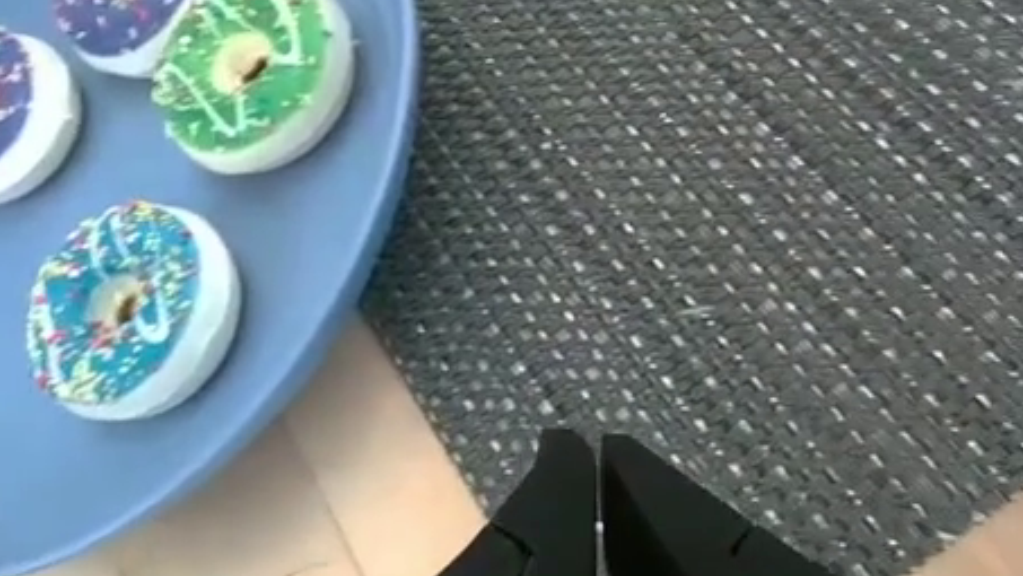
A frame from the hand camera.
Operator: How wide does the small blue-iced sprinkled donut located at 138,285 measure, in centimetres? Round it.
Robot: 5 centimetres.
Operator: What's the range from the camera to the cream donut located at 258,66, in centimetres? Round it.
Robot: 17 centimetres.
